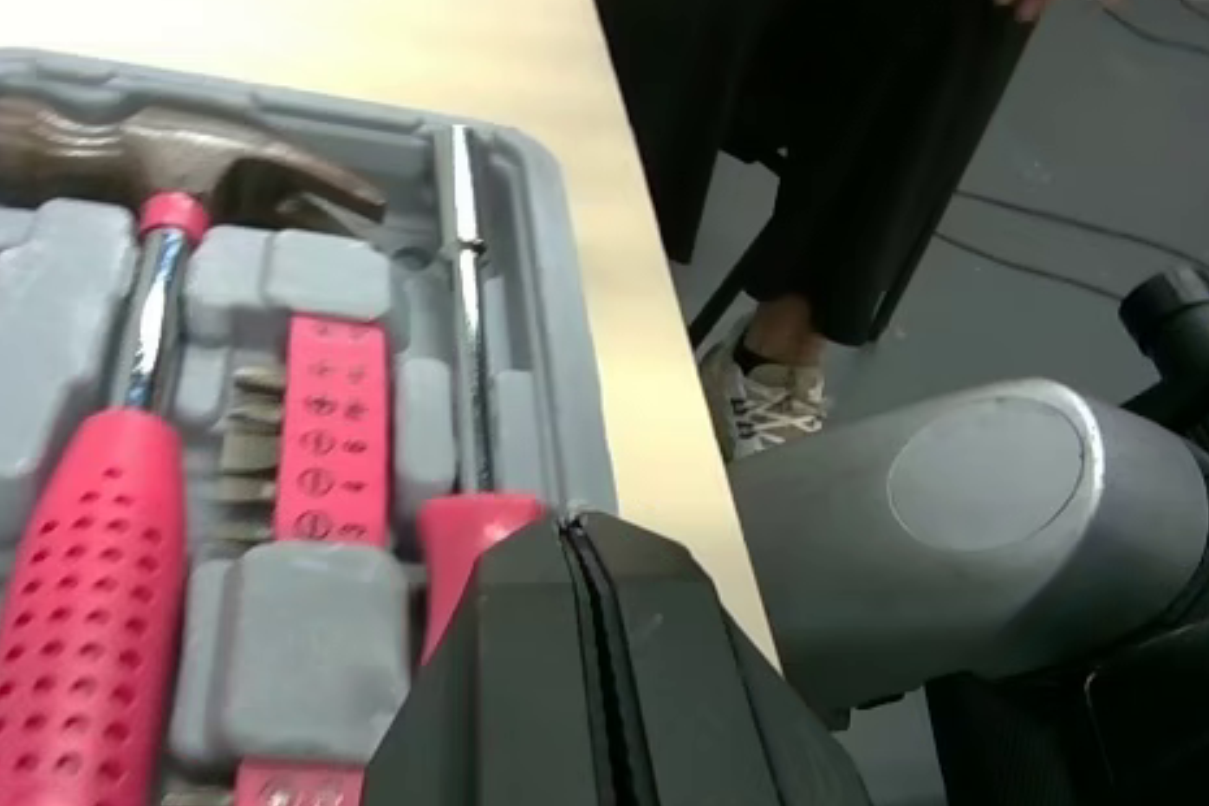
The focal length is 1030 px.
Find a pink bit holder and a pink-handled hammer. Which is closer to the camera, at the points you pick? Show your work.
Pink bit holder: at (326, 510), depth ≈ 15.0 cm
Pink-handled hammer: at (55, 692), depth ≈ 12.4 cm
Depths: 12.4 < 15.0
Closer: pink-handled hammer
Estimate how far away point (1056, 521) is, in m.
0.275
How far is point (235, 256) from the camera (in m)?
0.182
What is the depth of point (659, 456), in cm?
19.2
